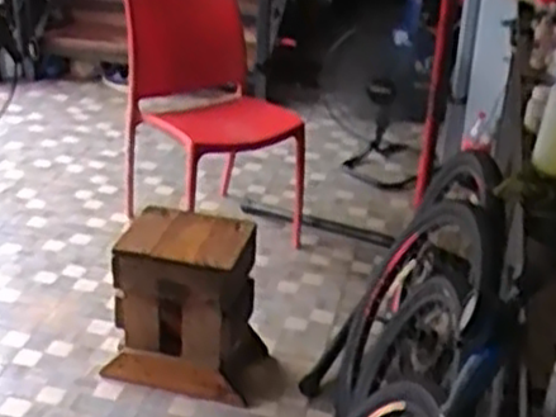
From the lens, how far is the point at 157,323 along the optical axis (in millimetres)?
2252

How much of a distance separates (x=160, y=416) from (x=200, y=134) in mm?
1027

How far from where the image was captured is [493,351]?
1110 millimetres

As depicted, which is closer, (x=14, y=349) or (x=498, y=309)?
(x=498, y=309)

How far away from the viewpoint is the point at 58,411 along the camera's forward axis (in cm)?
221.3

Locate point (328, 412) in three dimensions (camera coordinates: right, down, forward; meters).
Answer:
(0.127, 0.514, 2.290)

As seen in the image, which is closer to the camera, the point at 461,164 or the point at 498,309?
the point at 498,309

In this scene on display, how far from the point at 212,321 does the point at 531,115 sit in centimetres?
94.9

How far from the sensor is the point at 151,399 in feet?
7.426

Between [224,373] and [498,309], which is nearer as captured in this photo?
[498,309]

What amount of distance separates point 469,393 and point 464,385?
1.7cm

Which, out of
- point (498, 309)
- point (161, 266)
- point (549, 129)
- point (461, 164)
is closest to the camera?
point (498, 309)

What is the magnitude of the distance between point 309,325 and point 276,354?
29.0 centimetres

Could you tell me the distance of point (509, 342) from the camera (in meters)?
1.094

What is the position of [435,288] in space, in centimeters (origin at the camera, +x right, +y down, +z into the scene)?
(31.2, 15.9, 183.0)

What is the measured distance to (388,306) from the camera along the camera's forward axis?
2.349m

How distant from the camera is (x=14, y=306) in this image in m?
2.593

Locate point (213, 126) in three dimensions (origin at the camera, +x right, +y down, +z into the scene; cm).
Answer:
(-21.3, -27.2, 297.3)

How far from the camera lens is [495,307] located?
109.0 cm

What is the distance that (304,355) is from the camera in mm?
2594

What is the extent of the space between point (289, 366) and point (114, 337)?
19.65 inches

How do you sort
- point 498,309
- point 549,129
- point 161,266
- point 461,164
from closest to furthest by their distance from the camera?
point 498,309
point 549,129
point 161,266
point 461,164

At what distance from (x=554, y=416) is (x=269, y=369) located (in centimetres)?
154.5
